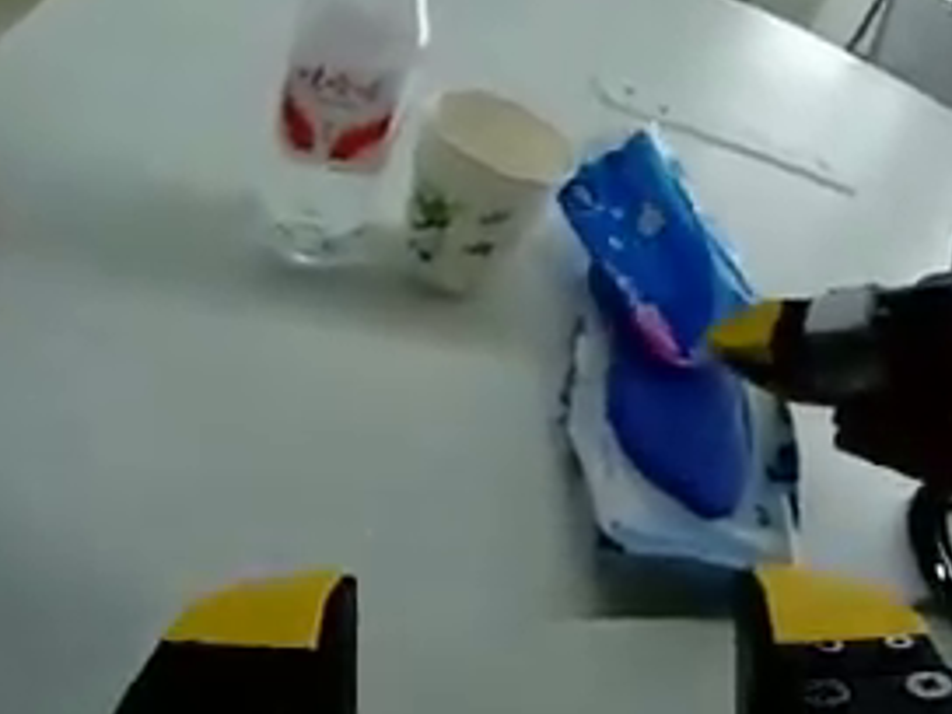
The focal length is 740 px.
In a Ken Burns effect going from the paper cup to the blue tissue pack, does the view drift left or right?
Answer: right
If the paper cup were knocked directly away from the blue tissue pack, would it slide toward the right or left edge of the picture?
Answer: left
